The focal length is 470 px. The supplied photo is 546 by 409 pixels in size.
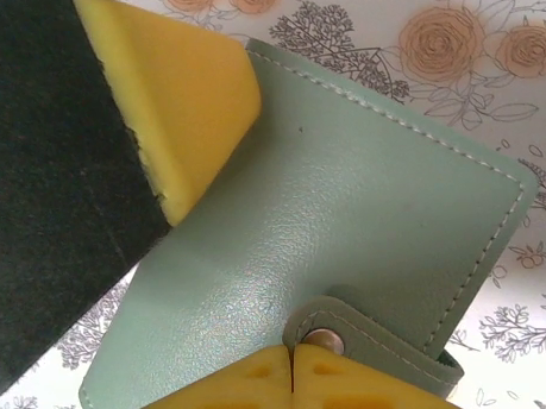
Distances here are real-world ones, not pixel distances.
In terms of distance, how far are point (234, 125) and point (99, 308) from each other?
21.0 cm

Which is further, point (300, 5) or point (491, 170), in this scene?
point (300, 5)

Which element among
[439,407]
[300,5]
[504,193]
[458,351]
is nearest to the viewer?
[439,407]

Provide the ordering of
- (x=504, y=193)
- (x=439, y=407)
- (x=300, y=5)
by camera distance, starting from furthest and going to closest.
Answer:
(x=300, y=5) → (x=504, y=193) → (x=439, y=407)

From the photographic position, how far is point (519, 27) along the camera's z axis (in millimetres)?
215

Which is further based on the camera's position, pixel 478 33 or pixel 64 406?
pixel 64 406

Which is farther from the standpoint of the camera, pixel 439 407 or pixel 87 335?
pixel 87 335

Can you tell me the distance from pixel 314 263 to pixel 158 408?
0.149 ft

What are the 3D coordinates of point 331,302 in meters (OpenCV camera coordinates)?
(0.012, 0.020, 0.095)

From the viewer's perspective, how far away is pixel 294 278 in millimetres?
103

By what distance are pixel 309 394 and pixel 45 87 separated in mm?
59

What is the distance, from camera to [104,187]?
0.225 ft

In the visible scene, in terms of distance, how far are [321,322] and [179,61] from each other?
57mm

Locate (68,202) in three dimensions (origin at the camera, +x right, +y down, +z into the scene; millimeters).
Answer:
(-30, 0, 68)

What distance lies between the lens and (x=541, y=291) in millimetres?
200

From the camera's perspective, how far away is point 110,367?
0.116m

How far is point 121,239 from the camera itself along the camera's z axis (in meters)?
0.071

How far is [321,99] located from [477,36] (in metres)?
0.159

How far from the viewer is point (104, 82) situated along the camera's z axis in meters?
0.067

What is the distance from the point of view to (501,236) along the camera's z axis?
9.3 centimetres

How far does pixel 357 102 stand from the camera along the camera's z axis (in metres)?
0.101

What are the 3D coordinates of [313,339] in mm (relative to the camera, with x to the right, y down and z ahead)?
(8, 27, 94)
